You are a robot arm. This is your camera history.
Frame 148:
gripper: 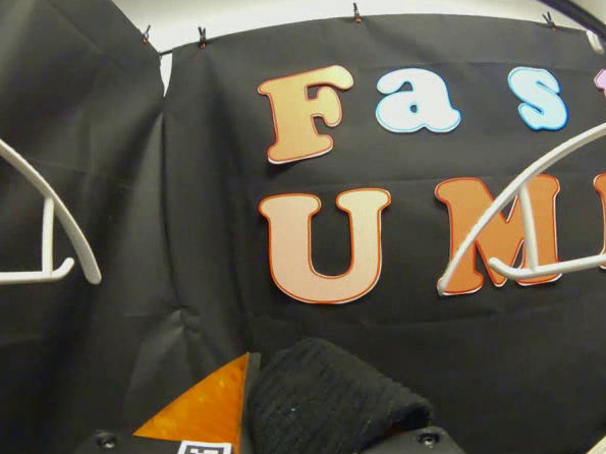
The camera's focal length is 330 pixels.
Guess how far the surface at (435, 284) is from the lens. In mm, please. About 689 mm.
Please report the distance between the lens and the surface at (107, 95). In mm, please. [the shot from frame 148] About 621 mm.
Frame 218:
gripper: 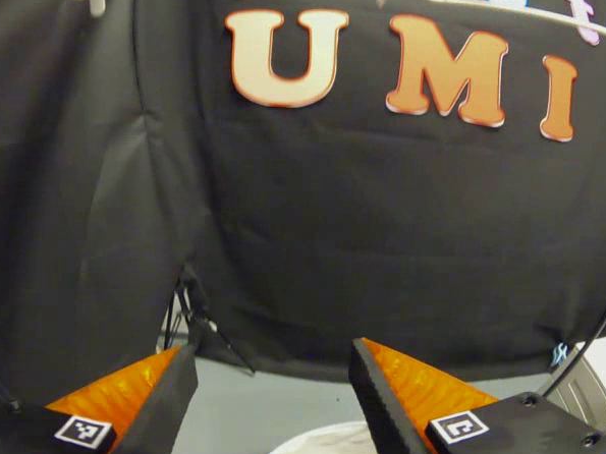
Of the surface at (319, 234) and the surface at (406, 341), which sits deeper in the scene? The surface at (406, 341).
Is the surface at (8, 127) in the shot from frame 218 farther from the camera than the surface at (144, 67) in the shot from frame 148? No.
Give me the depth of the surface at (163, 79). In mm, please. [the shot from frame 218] About 727 mm.
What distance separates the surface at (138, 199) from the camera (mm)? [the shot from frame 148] About 730 mm.
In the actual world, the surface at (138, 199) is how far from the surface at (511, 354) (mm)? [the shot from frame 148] About 1036 mm.
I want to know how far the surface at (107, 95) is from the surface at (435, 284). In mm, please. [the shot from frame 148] About 923 mm.
